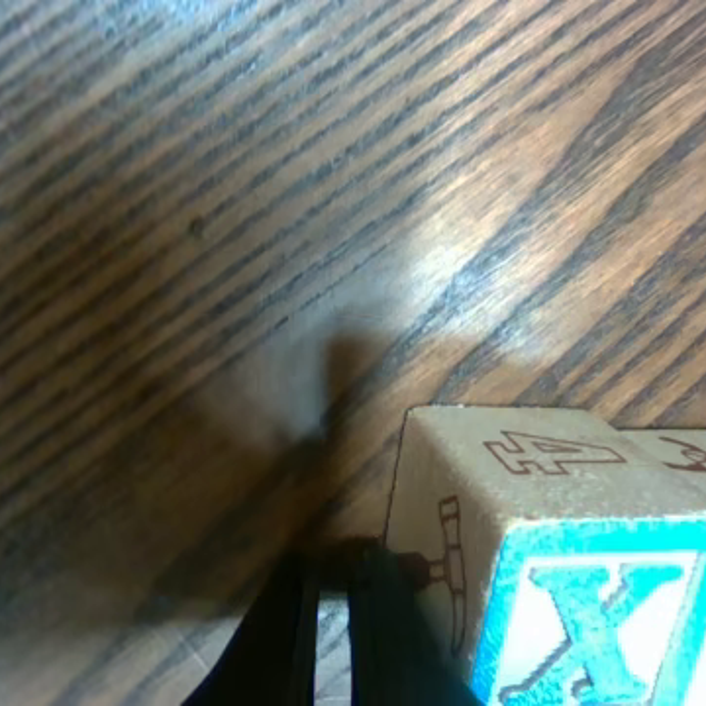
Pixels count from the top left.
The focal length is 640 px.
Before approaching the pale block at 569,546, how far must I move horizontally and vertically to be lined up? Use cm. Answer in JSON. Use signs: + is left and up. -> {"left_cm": -2.7, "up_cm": 2.5}
